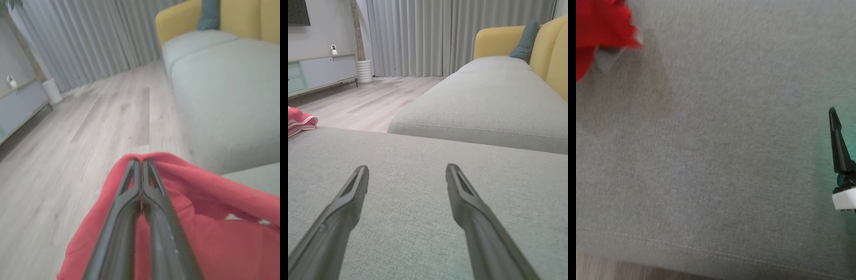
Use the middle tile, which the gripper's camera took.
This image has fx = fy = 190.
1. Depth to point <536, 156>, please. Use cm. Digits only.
30.4
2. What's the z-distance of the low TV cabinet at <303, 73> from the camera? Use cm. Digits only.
210.9
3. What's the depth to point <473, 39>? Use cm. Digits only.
336.7
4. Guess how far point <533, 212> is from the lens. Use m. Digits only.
0.190
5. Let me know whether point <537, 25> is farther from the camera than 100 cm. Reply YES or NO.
YES
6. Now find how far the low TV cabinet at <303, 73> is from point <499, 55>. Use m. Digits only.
2.332
